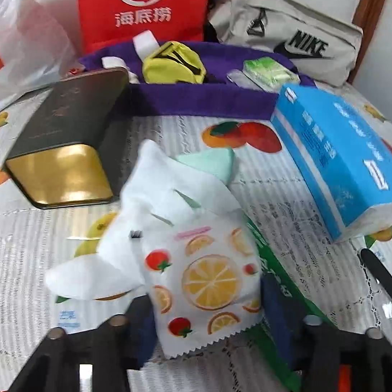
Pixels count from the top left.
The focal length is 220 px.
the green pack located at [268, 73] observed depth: 10.7 inches.
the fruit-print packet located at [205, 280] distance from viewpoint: 3.9 inches.
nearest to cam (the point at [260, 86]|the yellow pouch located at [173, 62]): The yellow pouch located at [173, 62].
